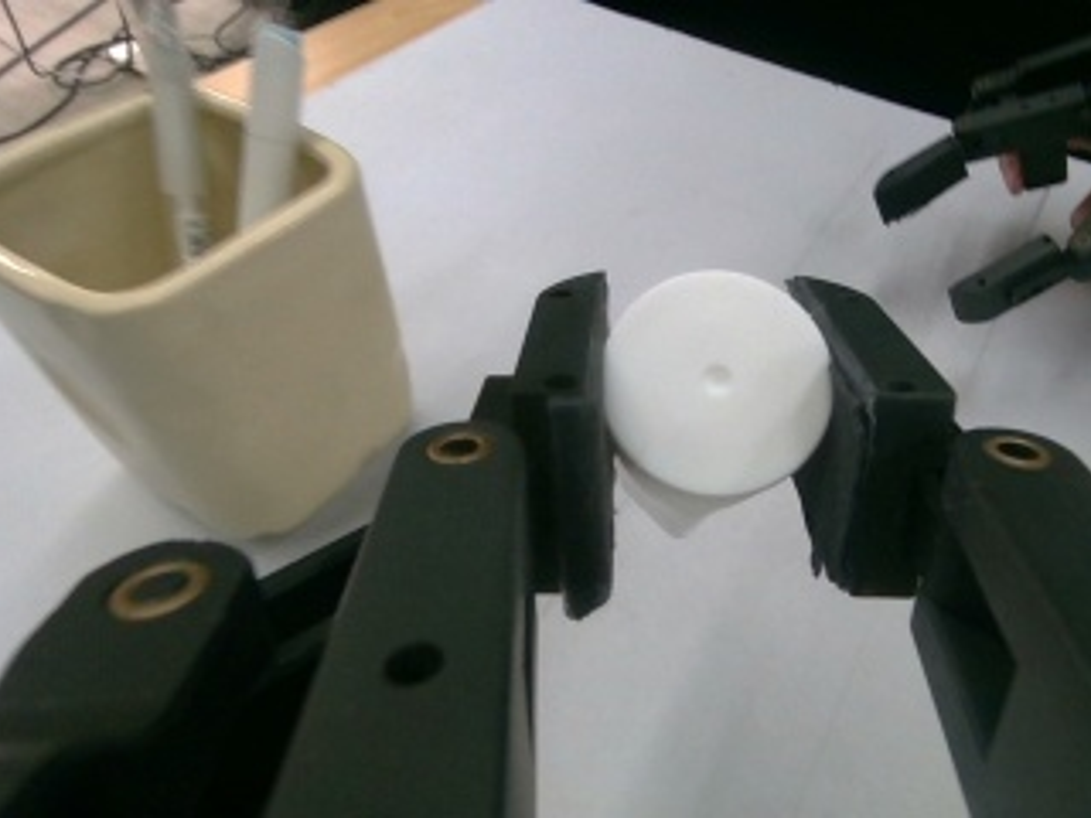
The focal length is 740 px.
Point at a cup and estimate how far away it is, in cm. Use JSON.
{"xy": [223, 359], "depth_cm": 18.1}
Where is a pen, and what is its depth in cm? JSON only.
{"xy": [274, 114], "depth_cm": 19.3}
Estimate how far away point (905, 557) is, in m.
0.091
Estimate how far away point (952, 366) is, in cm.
32.1
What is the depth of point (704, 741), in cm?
21.2
